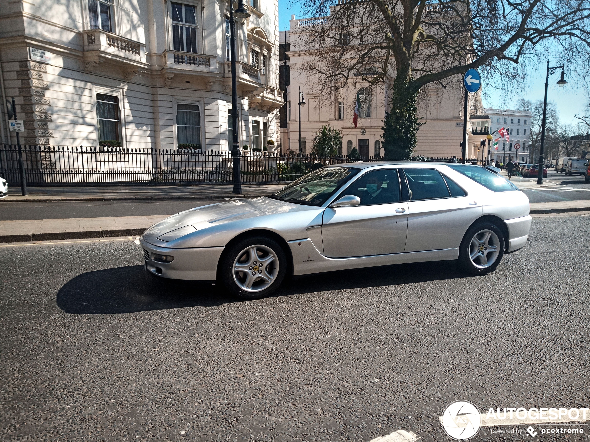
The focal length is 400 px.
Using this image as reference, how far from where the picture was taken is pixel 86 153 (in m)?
18.2

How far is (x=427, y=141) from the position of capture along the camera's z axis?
52.6 meters

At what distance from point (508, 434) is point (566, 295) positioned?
304 cm

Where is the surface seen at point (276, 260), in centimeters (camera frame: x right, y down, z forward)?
(-20, 43, 433)

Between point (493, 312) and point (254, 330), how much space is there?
7.97 ft

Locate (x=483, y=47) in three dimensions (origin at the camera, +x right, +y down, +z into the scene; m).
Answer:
(10.06, -9.26, 21.39)

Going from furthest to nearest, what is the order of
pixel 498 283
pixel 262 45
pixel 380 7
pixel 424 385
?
pixel 262 45, pixel 380 7, pixel 498 283, pixel 424 385

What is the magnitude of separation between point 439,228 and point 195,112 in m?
22.7

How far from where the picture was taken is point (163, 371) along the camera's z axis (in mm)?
2838

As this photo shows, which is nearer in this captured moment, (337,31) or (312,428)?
(312,428)

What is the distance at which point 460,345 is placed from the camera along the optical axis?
10.8 feet

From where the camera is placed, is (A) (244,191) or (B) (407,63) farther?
(B) (407,63)

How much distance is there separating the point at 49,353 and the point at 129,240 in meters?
4.60

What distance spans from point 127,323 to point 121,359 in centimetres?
70

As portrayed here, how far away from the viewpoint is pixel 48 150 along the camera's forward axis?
657 inches

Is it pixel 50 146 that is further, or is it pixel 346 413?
pixel 50 146

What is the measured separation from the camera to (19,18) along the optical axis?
17.2 m

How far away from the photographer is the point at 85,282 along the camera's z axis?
483 centimetres

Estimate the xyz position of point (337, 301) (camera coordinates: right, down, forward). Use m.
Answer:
(0.46, 0.87, 4.34)

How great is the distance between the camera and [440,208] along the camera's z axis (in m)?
5.09

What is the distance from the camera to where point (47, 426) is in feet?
7.32

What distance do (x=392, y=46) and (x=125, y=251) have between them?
70.3 feet

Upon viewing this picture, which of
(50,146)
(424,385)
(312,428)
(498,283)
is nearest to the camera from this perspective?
(312,428)
